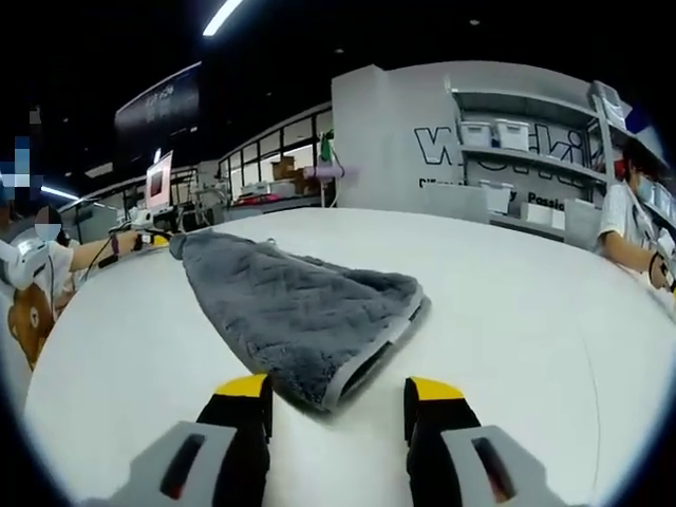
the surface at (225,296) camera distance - 0.21 m
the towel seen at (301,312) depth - 0.18 m
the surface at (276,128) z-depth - 4.14 m
